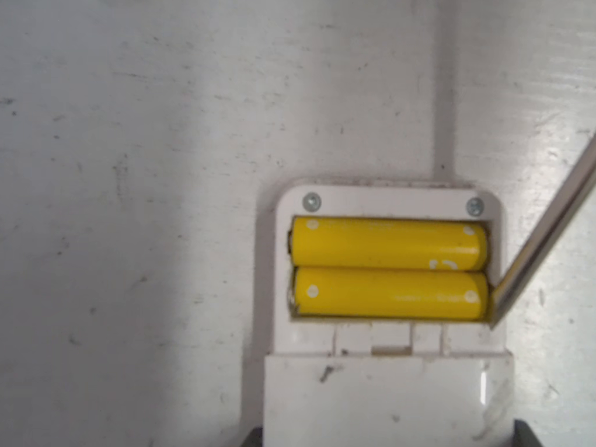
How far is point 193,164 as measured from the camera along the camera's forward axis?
0.102 m

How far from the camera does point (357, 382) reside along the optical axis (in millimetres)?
75

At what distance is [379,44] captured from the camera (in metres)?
0.096

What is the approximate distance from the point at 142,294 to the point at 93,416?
29mm

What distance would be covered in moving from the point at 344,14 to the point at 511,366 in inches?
3.36

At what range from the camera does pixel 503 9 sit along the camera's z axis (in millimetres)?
92

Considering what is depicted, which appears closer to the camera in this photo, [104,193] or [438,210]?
[438,210]

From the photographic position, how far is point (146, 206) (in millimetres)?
104

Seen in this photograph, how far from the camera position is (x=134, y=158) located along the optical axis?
0.104 metres

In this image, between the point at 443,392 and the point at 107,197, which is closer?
the point at 443,392

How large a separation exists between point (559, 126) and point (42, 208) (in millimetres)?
129

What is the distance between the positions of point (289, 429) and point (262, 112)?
67 mm

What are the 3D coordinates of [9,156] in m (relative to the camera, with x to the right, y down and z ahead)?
(-0.066, -0.015, 0.108)

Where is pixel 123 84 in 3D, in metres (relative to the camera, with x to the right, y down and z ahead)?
(-0.040, -0.031, 0.105)

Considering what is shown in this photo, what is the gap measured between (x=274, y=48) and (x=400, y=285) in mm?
63

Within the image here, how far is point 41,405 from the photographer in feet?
0.351

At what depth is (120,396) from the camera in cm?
10.4

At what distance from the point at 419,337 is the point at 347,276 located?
0.018m

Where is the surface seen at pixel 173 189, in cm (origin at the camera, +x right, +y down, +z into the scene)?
(-2.9, -0.7, 10.3)

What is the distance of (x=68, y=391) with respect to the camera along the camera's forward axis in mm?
106
